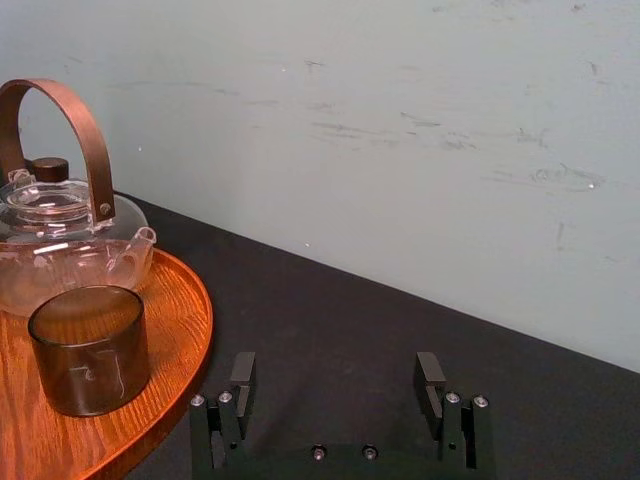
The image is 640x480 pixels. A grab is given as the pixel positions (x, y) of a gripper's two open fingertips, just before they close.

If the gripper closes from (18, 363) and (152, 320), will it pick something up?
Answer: Yes

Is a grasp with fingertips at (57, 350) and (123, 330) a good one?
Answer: No

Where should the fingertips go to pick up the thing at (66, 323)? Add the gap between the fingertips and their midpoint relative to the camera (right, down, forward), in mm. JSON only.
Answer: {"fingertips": [[15, 367], [162, 331]], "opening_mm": 86, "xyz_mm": [-152, 68, 262]}

